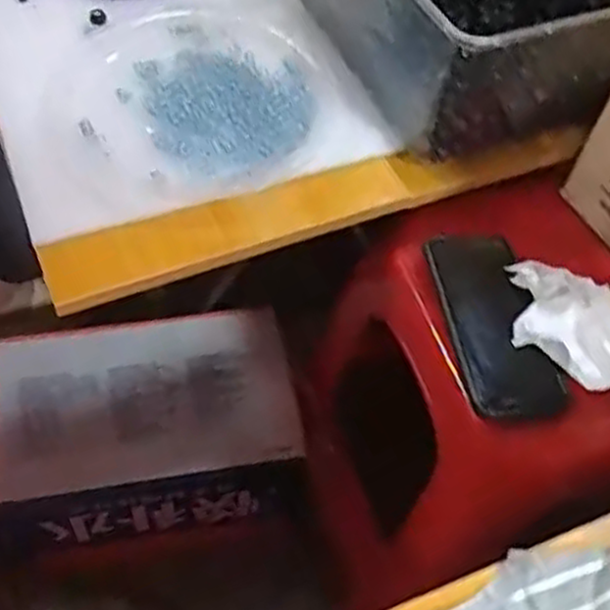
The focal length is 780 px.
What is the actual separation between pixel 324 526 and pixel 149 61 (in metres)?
0.58

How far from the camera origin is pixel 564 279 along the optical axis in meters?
0.63

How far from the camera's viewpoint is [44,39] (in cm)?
70.4

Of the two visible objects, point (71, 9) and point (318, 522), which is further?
point (318, 522)

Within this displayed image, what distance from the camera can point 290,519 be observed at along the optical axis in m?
0.97

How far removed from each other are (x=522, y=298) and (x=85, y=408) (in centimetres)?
46.8

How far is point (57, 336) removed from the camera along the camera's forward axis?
2.863ft

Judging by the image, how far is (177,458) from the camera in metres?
0.82

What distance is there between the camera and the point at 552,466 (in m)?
0.61

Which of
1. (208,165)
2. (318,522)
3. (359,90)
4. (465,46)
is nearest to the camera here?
(465,46)

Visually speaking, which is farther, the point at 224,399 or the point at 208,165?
the point at 224,399

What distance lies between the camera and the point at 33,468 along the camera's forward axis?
77.9 cm

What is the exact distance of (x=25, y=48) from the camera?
71.1cm

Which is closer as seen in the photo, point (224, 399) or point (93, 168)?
point (93, 168)

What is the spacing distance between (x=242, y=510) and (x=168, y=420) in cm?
14.5

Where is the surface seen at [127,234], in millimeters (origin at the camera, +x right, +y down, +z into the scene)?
(-139, -55, 605)

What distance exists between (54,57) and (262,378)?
403mm

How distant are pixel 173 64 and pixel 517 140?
309 millimetres

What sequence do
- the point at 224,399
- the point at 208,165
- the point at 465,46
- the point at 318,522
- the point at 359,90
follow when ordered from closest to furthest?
1. the point at 465,46
2. the point at 208,165
3. the point at 359,90
4. the point at 224,399
5. the point at 318,522

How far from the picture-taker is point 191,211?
2.018 ft

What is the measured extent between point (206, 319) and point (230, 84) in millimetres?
323

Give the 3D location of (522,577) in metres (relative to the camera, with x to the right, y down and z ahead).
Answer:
(0.117, 0.147, 0.433)

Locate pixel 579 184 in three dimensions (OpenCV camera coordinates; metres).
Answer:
(0.238, -0.105, 0.696)
